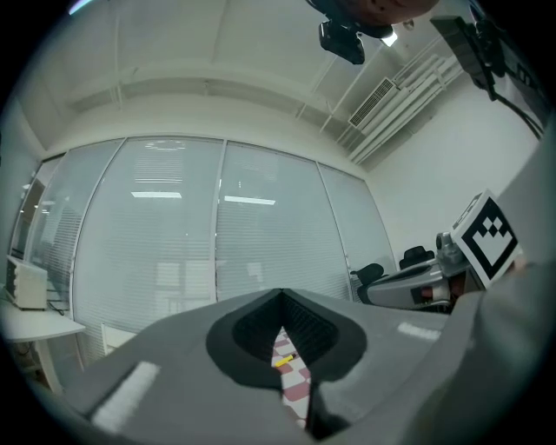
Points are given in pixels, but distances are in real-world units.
Euclidean pixel (185, 209)–pixel (171, 202) = 112 mm
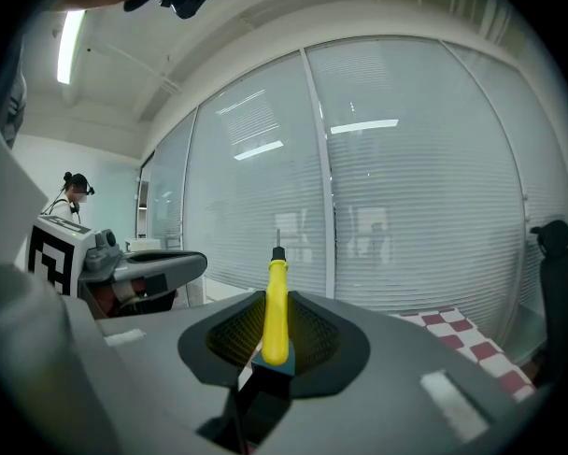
Euclidean pixel (201, 284)–the screwdriver at (275, 307) = 1000 mm
